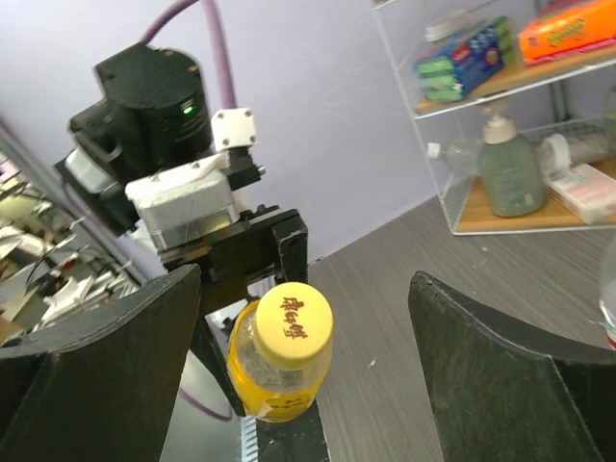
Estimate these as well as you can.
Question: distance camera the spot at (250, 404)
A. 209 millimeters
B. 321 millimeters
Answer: A

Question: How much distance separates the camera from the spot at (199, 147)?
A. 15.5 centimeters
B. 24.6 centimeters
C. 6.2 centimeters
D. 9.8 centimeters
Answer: B

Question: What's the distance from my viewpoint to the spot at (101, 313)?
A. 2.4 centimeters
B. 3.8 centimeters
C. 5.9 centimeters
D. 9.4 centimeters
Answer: D

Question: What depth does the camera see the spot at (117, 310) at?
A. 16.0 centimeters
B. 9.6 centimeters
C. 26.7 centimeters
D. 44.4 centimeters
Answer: B

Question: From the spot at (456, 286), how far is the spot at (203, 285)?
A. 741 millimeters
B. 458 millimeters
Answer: B

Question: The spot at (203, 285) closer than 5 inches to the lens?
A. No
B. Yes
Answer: A

